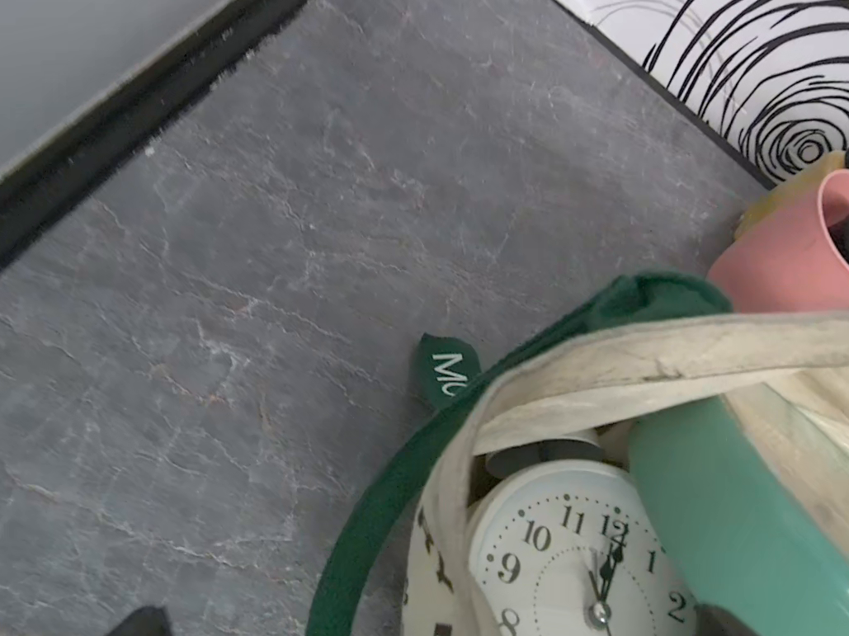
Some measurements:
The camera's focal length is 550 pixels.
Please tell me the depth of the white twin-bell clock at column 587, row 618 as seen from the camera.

18.9 cm

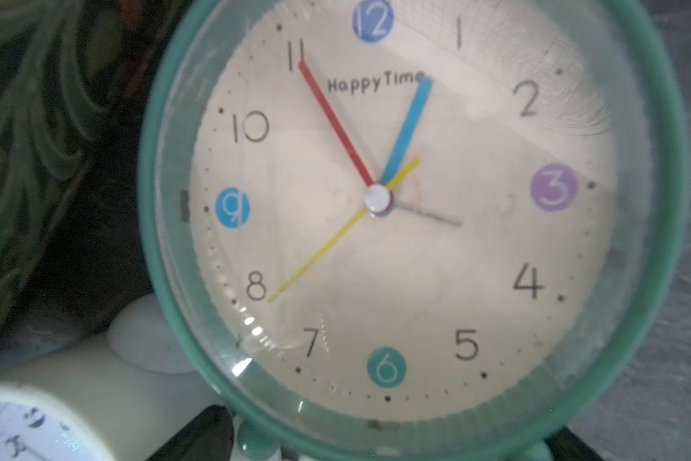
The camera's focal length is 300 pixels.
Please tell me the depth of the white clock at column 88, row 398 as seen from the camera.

8.4 cm

